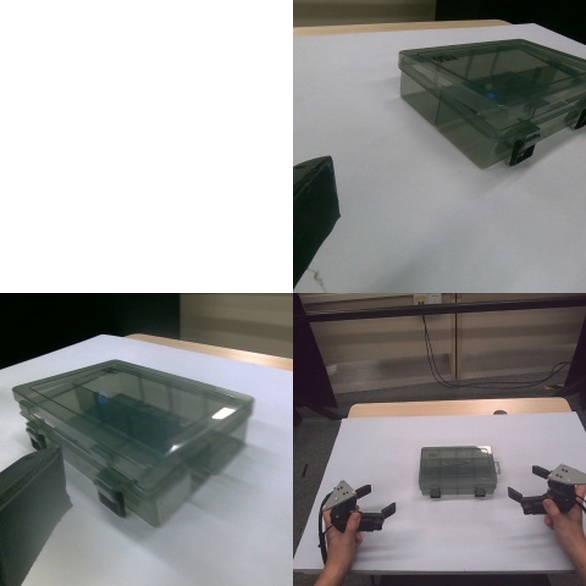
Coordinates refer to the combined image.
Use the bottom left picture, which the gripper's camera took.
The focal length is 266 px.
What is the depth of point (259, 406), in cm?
30.5
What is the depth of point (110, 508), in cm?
19.6
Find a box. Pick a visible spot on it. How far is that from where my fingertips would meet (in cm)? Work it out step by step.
Where the fingertips would meet: pixel (191, 454), depth ≈ 11.2 cm
Box: pixel (138, 421), depth ≈ 25.2 cm
Ahead = object depth - fingertip depth = 25.2 - 11.2 = 14.0 cm
Right of the fingertips ≈ -3.9 cm
Down from the fingertips ≈ -2.3 cm
Total distance = √(ahead² + right² + down²) = √(14.0² + (-3.9)² + (-2.3)²) = 14.7 cm
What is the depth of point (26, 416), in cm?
26.1
